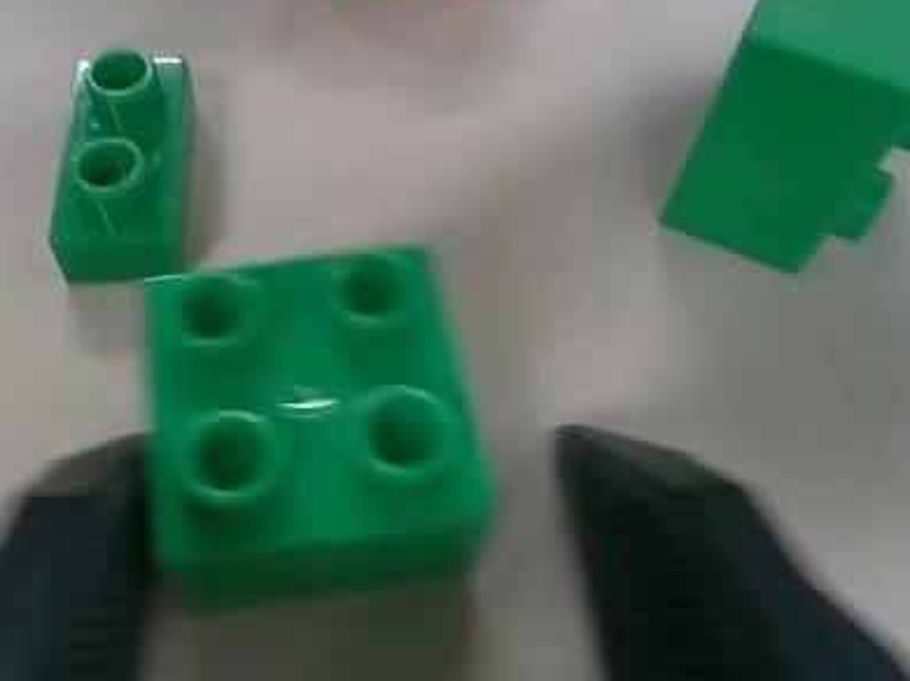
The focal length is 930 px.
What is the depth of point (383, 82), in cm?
13.3
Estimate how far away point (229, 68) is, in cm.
13.5
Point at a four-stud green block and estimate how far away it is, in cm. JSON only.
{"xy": [311, 409], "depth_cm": 8.8}
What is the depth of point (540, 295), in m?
0.114
